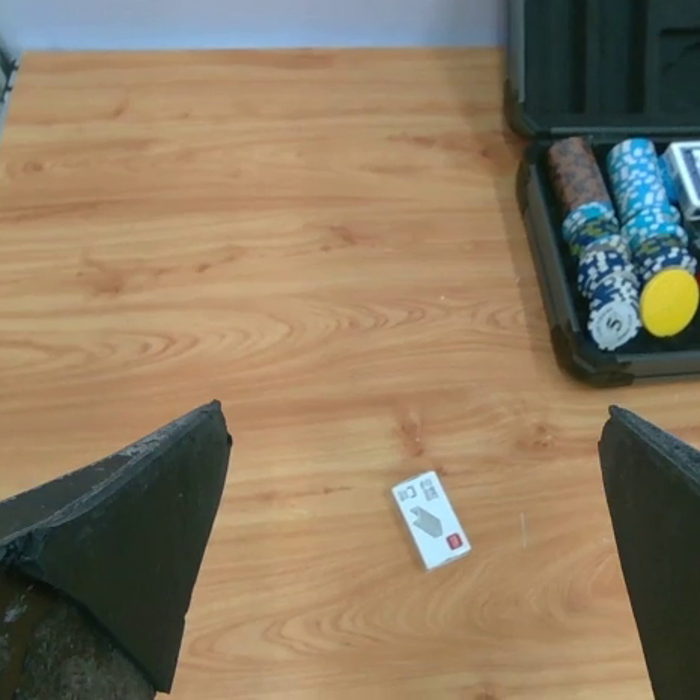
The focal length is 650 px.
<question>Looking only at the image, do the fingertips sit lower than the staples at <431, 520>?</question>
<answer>No.</answer>
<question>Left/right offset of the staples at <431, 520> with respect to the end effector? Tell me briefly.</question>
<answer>From here, 0.3 in to the right.</answer>
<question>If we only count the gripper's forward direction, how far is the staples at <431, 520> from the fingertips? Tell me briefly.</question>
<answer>It's 3.5 in.</answer>
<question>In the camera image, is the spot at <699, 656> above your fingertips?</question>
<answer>No.</answer>
